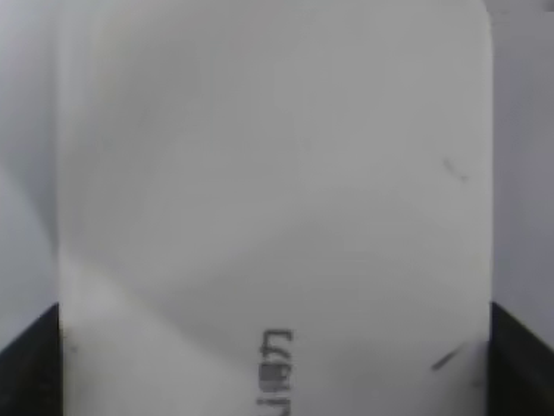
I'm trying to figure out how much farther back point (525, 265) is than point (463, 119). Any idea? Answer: Something like 1.7in.
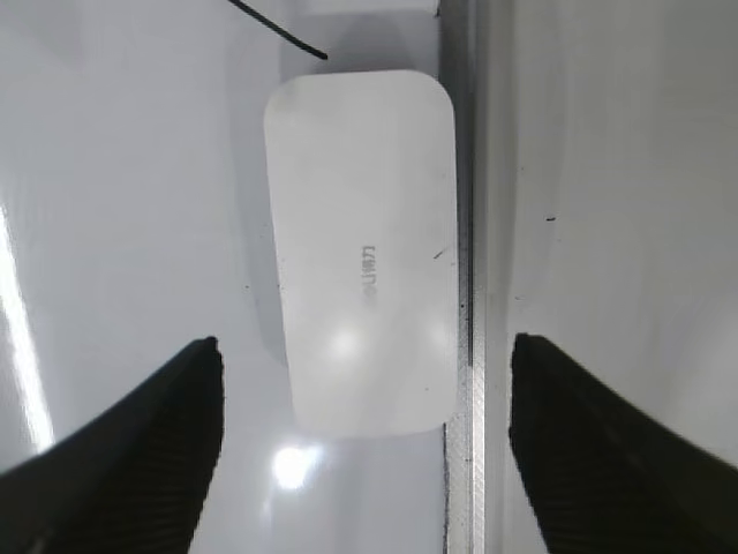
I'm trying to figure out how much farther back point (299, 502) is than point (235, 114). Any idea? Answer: Something like 2.2in.
